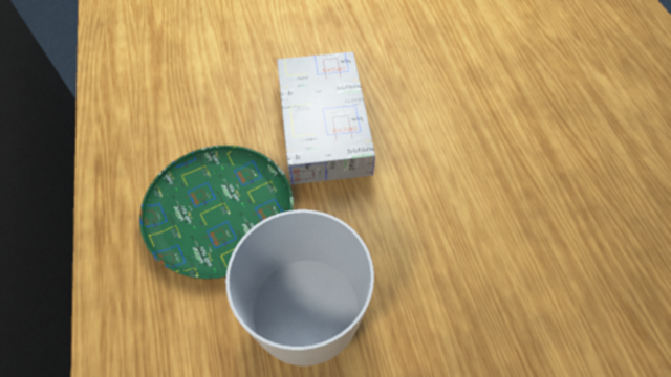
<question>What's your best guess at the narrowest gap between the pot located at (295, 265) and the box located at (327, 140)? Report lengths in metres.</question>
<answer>about 0.112 m</answer>
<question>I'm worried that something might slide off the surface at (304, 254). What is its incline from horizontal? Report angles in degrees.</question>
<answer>about 84 deg</answer>
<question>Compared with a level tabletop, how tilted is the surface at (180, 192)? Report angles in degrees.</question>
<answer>about 0 deg</answer>
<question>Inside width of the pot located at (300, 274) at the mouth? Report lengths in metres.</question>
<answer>about 0.146 m</answer>
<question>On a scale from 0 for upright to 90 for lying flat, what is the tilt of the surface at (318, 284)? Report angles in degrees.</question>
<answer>about 90 deg</answer>
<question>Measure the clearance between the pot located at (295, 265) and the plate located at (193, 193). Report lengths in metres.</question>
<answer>about 0.015 m</answer>
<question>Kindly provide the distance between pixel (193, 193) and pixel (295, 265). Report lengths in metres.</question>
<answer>about 0.183 m</answer>
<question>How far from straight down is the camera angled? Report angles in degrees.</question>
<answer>about 31 deg</answer>
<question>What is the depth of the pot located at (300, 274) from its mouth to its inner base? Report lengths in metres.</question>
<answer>about 0.113 m</answer>
